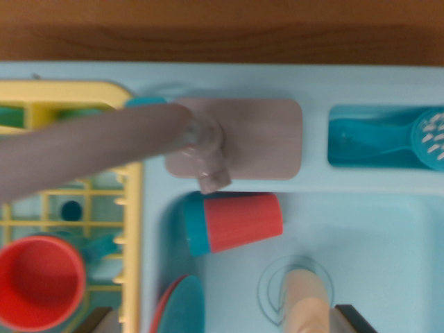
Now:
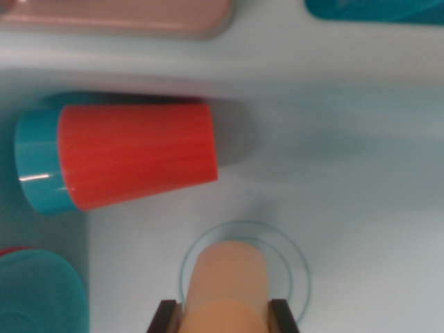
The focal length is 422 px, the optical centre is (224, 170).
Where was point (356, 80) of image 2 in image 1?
[353, 192]
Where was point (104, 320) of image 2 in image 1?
[213, 315]
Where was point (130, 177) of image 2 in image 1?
[239, 235]
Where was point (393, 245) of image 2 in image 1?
[378, 266]
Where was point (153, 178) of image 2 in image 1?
[250, 235]
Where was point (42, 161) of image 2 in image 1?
[198, 229]
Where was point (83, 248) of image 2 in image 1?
[201, 273]
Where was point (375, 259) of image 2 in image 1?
[369, 275]
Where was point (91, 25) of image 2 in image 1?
[241, 177]
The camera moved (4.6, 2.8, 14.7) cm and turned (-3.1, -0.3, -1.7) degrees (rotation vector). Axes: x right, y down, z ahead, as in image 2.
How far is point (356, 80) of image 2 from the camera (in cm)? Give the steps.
Match in image 1: (353, 192)
Lens distortion: small
With the camera's turn undone = (353, 192) rotated by (3.1, 0.3, 1.7) degrees = (355, 173)
Shift in y = 173 − 80 = 93 px
Pixels from centre = 173 − 170 = 3 px
Depth = (focal length × move down − pixels from centre × move ahead) / shift = (422 × 2.8 − 3 × 14.7) / 93 = (1181.6 − 44.1) / 93 = 1137.5 / 93 = 12.2 cm
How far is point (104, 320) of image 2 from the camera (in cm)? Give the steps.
Match in image 1: (213, 315)
Lens distortion: small
With the camera's turn undone = (213, 315) rotated by (3.1, 0.3, 1.7) degrees = (211, 290)
Shift in x = 211 − 104 = 107 px
Pixels from centre = 211 − 224 = -13 px
Depth = (focal length × move right − pixels from centre × move ahead) / shift = (422 × 4.6 − (-13) × 14.7) / 107 = (1941.2 − (-191.1)) / 107 = 2132.3 / 107 = 19.9 cm
